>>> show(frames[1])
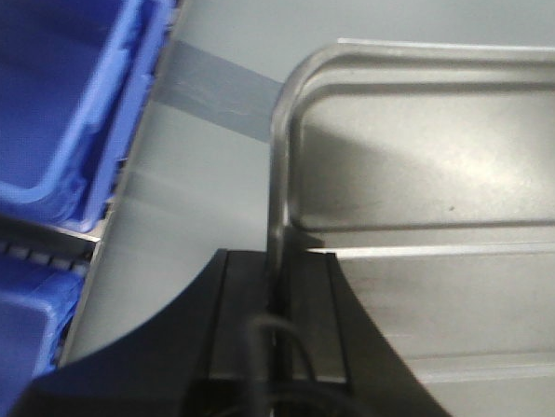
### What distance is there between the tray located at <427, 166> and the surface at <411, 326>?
Somewhere around 0.056m.

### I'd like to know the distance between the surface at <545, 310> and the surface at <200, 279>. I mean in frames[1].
About 0.133m, straight-line.

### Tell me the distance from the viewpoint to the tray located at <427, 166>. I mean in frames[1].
Depth: 0.148m.

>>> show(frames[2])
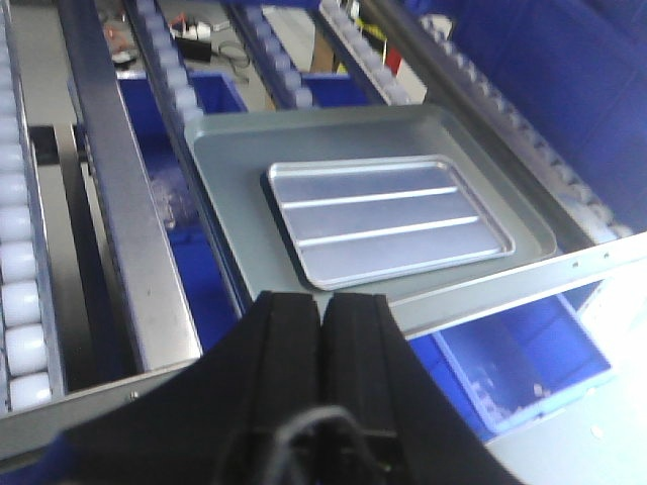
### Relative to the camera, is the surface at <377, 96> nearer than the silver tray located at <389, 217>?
No.

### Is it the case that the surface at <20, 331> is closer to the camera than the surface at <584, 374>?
Yes.

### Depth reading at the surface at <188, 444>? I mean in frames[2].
About 0.060m.

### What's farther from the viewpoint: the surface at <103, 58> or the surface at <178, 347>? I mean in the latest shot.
The surface at <103, 58> is further away.

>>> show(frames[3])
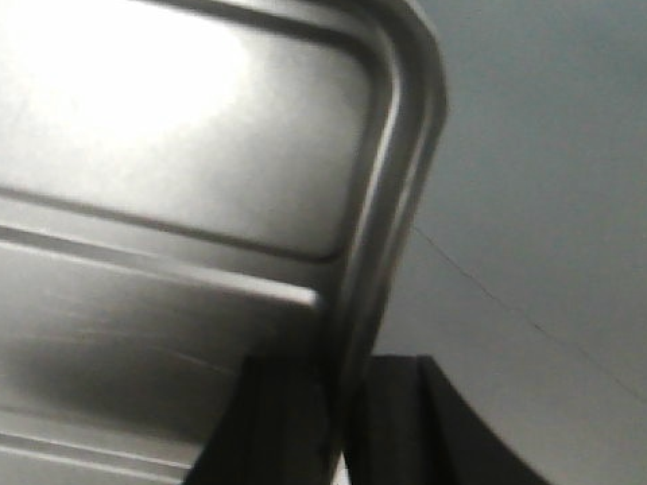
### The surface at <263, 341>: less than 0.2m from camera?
Yes.

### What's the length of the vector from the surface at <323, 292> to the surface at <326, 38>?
I get 0.040m.

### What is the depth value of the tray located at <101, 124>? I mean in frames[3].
Estimated at 0.102m.

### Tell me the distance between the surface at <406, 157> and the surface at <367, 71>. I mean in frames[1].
Somewhere around 0.037m.

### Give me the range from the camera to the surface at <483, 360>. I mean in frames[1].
About 0.173m.

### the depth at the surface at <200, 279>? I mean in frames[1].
Maybe 0.097m.

